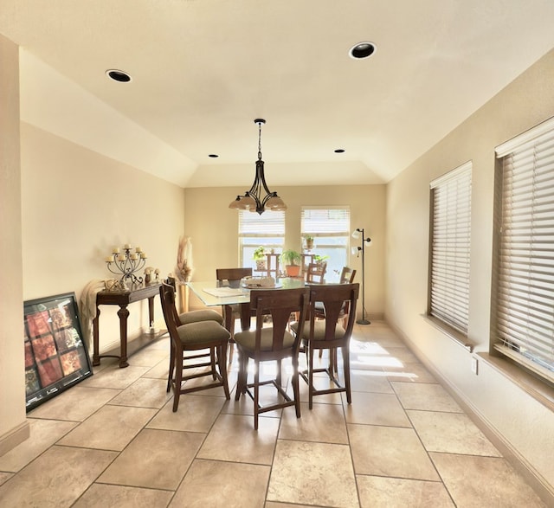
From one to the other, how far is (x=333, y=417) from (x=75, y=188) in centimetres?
332

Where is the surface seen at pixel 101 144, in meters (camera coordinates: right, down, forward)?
(-1.96, -1.22, 3.43)

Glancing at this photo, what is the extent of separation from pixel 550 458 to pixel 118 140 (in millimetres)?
4453

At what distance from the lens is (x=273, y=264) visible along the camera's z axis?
5547 mm

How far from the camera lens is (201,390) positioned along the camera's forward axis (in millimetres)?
2748

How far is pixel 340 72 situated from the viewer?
91.6 inches

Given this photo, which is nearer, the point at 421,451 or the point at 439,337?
the point at 421,451

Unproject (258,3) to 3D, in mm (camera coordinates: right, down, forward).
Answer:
(-99, -1337, 1635)

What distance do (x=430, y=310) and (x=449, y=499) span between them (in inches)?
79.9

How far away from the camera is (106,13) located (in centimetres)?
172

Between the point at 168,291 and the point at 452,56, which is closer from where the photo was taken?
the point at 452,56

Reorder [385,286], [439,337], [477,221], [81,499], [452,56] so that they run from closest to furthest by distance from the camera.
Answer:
[81,499] < [452,56] < [477,221] < [439,337] < [385,286]

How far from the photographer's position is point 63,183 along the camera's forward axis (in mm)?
3045

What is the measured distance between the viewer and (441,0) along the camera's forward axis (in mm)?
1573

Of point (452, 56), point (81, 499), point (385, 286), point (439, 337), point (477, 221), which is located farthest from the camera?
point (385, 286)

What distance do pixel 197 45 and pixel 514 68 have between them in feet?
6.58

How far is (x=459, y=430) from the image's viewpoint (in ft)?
7.38

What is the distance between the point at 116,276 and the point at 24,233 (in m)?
1.29

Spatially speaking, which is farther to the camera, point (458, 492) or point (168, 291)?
point (168, 291)

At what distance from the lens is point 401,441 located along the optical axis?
2125mm

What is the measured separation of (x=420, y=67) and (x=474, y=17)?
536 millimetres

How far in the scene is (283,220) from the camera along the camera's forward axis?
5723 millimetres

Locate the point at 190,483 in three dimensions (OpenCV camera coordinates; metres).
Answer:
(-0.49, 1.31, 1.75)
